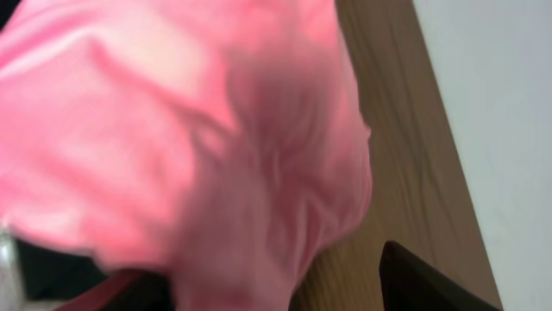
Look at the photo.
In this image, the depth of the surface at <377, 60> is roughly 38.7 centimetres.
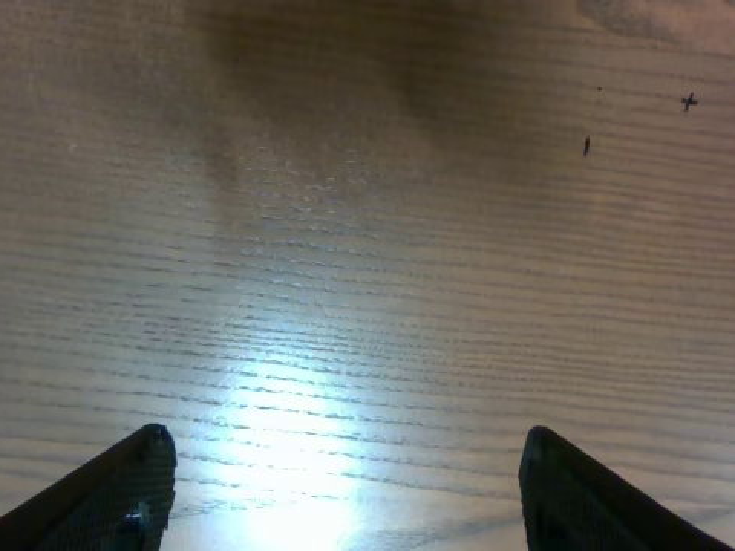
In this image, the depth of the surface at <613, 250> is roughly 18.5 centimetres.
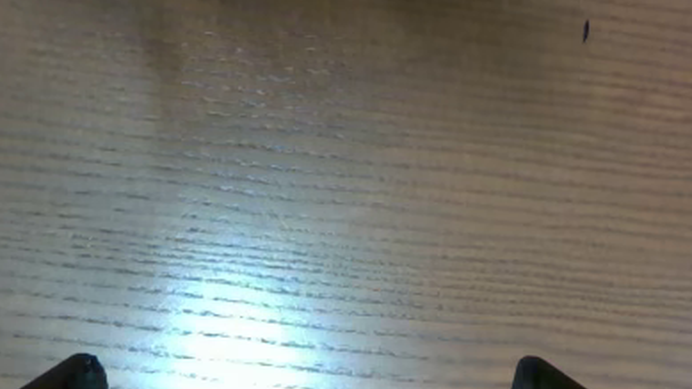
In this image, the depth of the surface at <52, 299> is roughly 16.6 centimetres.
